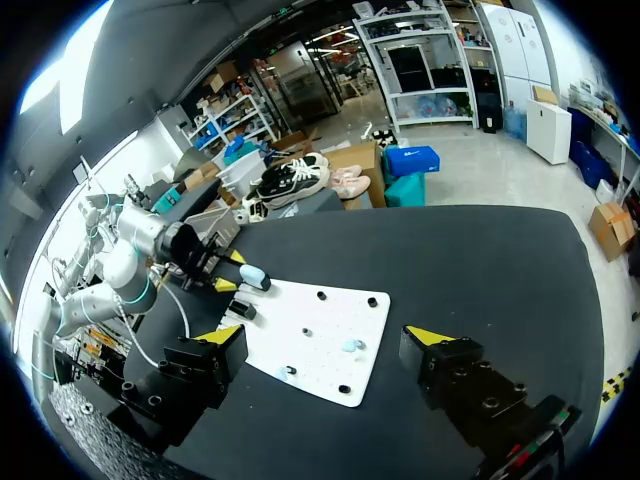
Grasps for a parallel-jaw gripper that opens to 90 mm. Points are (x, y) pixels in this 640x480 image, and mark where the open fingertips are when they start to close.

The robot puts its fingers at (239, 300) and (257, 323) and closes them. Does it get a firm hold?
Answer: Yes

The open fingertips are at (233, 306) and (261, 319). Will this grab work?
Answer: Yes

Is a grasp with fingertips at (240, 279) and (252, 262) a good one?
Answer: Yes

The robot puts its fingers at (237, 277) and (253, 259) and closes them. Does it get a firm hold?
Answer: Yes

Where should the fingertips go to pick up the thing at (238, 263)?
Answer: [[239, 276], [253, 261]]

